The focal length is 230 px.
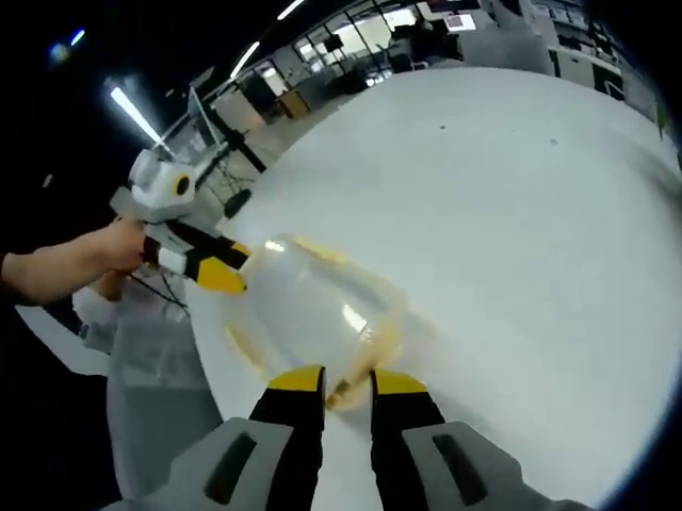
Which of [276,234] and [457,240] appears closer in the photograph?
[457,240]

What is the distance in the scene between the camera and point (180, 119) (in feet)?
10.863

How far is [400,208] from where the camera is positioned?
0.276 m

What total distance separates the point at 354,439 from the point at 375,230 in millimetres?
231

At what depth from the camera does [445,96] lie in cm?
42.1

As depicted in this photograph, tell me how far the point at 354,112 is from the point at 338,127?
0.103 meters

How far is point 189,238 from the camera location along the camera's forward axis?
0.228 m

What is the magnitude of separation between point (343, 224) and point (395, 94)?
57.6 centimetres

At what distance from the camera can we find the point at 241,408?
22.1 cm

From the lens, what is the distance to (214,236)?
0.240 meters

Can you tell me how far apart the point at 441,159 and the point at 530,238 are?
0.184m

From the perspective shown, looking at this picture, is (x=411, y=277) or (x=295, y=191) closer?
(x=411, y=277)

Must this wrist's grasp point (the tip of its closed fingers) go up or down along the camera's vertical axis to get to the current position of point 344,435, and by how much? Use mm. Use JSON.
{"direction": "down", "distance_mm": 102}

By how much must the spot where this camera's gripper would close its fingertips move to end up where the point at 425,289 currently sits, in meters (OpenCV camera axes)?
(0.065, -0.029, 0.076)

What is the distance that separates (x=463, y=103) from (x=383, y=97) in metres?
0.324

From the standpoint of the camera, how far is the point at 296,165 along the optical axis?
1.729 feet

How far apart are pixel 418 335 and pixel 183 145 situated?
5.814m

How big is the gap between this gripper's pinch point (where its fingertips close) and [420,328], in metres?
0.080

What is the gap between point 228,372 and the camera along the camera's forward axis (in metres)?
0.264

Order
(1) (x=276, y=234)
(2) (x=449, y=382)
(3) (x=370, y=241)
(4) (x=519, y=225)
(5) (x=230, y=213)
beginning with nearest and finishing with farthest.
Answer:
(2) (x=449, y=382), (4) (x=519, y=225), (3) (x=370, y=241), (1) (x=276, y=234), (5) (x=230, y=213)

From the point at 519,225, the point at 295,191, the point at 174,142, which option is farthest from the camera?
the point at 174,142

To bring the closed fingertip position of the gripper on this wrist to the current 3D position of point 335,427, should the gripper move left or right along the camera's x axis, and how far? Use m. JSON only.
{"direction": "left", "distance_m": 0.020}

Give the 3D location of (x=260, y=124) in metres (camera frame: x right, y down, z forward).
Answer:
(-1.977, -3.223, 4.331)

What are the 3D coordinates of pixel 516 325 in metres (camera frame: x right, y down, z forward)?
(0.142, 0.053, 0.143)

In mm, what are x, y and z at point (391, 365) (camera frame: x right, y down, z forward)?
(41, 91, 180)

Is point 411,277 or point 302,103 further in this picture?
point 302,103

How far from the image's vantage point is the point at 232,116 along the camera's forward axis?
394.0cm
